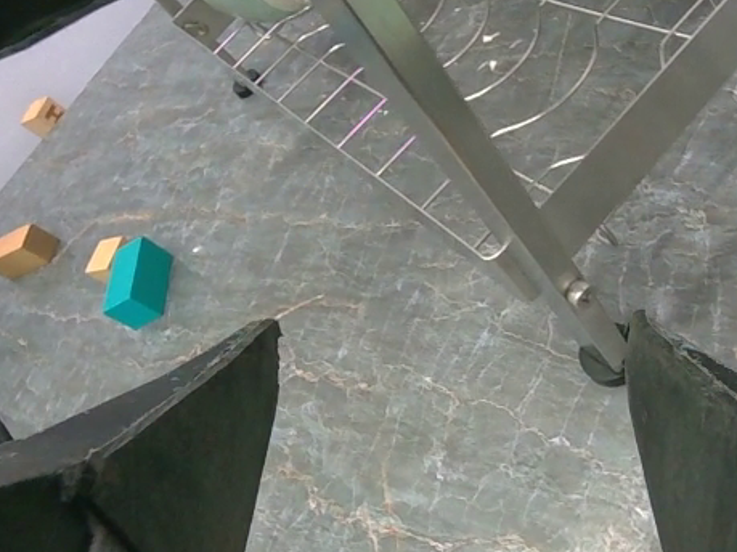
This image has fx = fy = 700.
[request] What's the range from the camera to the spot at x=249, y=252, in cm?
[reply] Approx. 42.8 cm
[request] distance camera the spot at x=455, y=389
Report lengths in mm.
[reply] Approx. 291 mm
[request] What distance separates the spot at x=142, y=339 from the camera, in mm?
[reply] Approx. 448 mm
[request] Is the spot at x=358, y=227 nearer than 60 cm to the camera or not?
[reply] Yes
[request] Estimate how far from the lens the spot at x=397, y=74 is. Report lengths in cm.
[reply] Approx. 13.8 cm
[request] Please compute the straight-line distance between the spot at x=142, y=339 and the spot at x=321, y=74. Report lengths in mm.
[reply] Approx. 211 mm
